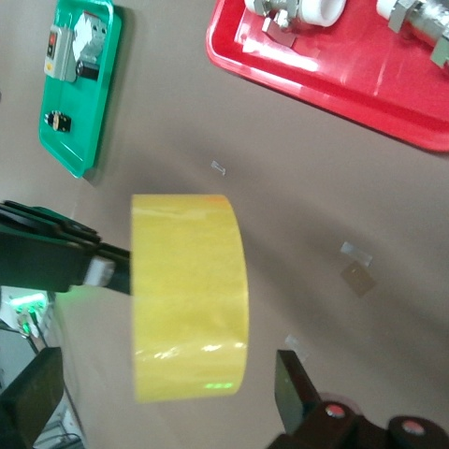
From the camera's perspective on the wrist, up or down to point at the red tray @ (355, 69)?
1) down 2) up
2) up
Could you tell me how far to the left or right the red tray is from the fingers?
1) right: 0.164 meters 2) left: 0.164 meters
1) right: 0.164 meters
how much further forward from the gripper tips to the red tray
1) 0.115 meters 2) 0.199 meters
2) 0.199 meters
